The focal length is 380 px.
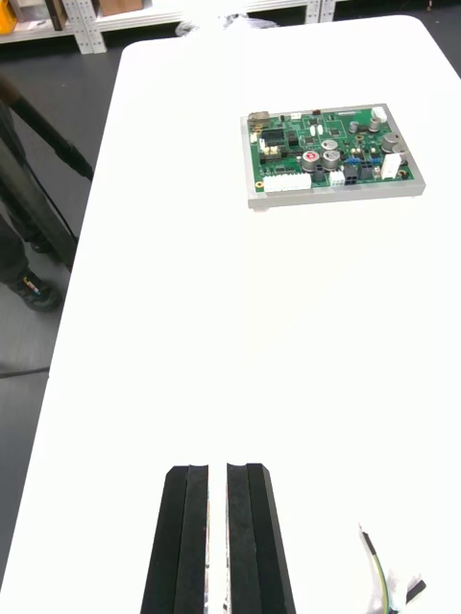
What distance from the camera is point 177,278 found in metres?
0.57

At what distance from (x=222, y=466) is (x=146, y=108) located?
0.74 metres

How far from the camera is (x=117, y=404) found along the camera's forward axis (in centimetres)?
46.8

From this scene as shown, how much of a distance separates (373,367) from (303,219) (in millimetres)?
268

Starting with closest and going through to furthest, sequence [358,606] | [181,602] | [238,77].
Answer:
[181,602] < [358,606] < [238,77]

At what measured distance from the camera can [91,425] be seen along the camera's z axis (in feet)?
1.50

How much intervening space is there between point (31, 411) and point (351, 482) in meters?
1.13

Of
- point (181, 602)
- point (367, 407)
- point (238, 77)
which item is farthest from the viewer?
point (238, 77)

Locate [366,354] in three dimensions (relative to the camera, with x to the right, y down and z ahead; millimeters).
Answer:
(178, 63, 481)

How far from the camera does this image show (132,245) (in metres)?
0.61

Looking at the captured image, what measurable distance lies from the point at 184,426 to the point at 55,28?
2.62 metres

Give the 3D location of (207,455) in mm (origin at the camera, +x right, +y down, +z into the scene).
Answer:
(-22, 171, 427)

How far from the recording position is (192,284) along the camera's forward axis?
21.99 inches

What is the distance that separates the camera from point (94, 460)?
0.43 metres

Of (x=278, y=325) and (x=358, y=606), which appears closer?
(x=358, y=606)

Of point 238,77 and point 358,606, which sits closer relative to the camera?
point 358,606

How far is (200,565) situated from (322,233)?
562mm

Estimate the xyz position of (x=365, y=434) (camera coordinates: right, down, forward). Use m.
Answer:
(0.158, 0.147, 0.428)

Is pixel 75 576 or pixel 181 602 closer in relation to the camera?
pixel 181 602

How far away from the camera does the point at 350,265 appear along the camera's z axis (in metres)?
0.56

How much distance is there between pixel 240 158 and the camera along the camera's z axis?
2.298 ft

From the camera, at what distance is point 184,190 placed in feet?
2.19

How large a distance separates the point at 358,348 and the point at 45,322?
1238mm
